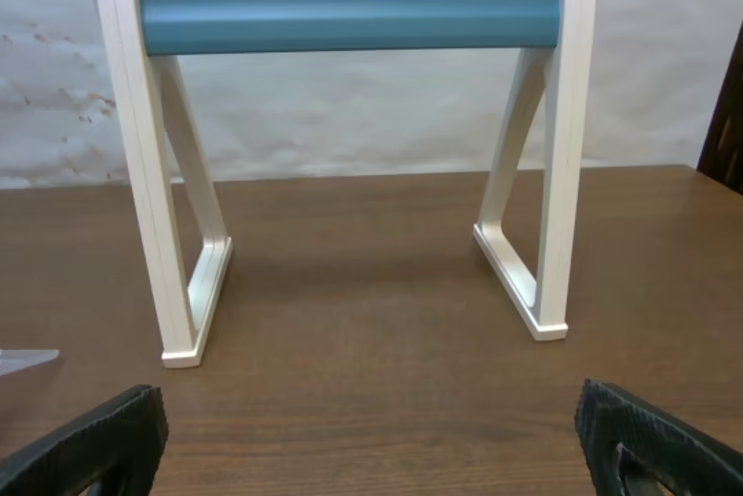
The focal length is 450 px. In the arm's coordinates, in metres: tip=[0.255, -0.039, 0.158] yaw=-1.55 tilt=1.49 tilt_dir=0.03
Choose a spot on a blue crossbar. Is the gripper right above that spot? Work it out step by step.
Blue crossbar: at (347, 21)
Where the gripper would land: below the picture
Offset right in the picture ~ -0.022 m
Offset up in the picture ~ 0.243 m
Picture right, in the arm's axes = (cos(yaw), sin(yaw)) = (cos(-1.55), sin(-1.55)) = (0.021, -1.000)
Picture up, in the arm's axes = (-sin(yaw), cos(yaw)) = (1.000, 0.021)
Move = offset right * picture right + offset up * picture up = -0.022 * (0.021, -1.000) + 0.243 * (1.000, 0.021) = (0.243, 0.027) m
Goal = tip + move = (0.255, -0.039) + (0.243, 0.027) = (0.498, -0.012) m
Distance to move = sqrt(0.243**2 + 0.027**2) = 0.244 m
Lined up (within 0.02 m)? 0.244 >= 0.02, so no
